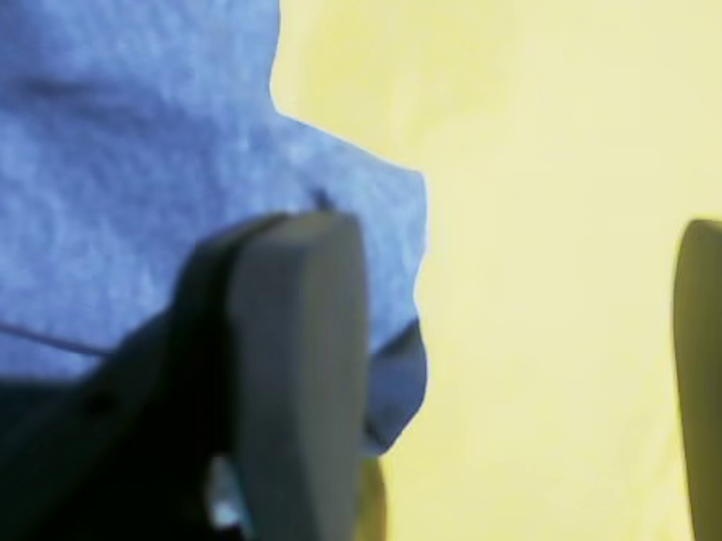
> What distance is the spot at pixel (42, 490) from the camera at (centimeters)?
It's about 7.3 cm away.
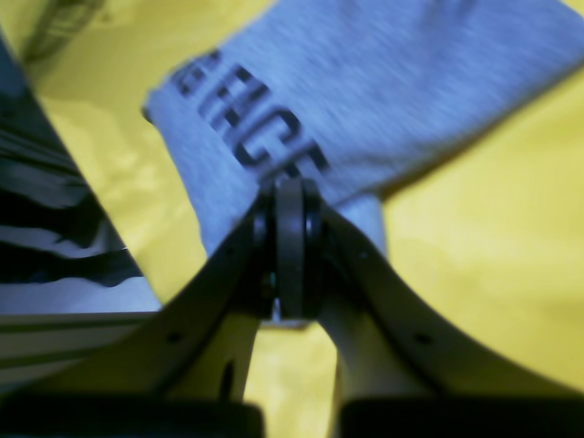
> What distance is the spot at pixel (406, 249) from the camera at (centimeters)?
It's about 20.2 cm away.
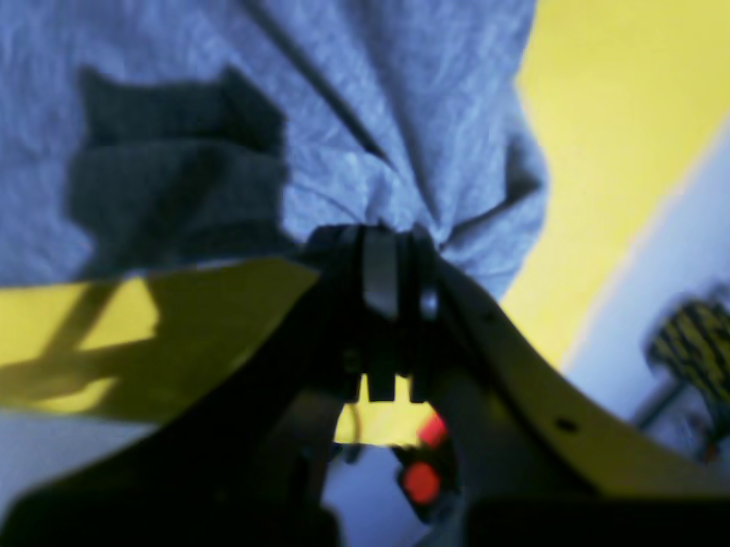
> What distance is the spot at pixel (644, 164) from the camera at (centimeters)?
It's about 23.1 cm away.
